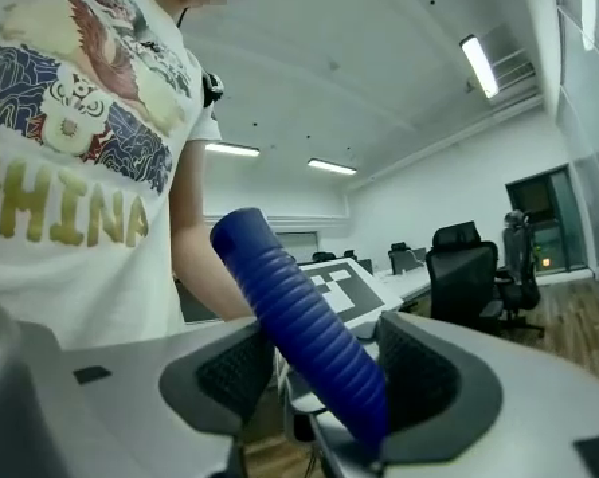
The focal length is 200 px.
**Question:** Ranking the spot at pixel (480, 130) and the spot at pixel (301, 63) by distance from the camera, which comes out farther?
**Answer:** spot at pixel (480, 130)

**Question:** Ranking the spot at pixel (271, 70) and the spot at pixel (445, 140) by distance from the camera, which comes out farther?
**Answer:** spot at pixel (445, 140)

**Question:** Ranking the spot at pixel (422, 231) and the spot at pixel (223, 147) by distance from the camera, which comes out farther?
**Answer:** spot at pixel (422, 231)

